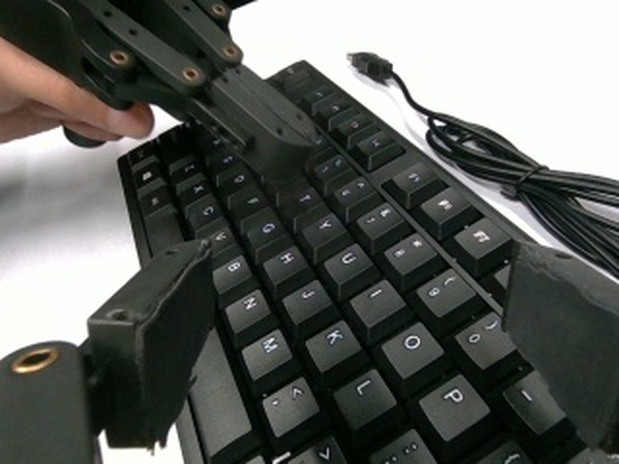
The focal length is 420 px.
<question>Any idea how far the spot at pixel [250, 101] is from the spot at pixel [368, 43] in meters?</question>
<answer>0.175 m</answer>
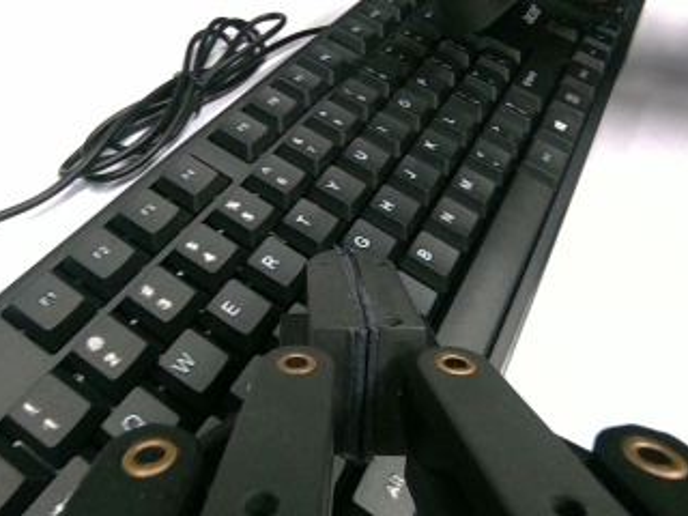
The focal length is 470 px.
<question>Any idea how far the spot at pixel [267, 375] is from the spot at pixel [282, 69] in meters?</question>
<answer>0.161 m</answer>
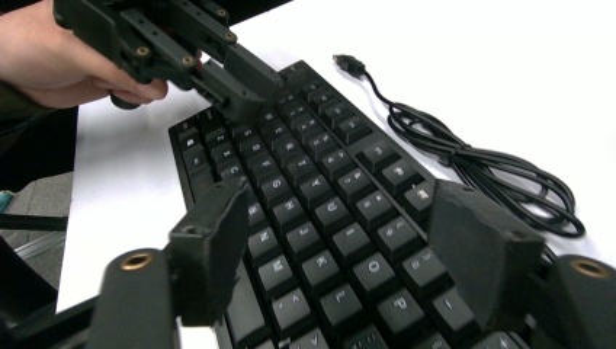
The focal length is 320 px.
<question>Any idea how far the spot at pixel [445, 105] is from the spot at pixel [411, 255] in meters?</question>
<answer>0.131 m</answer>
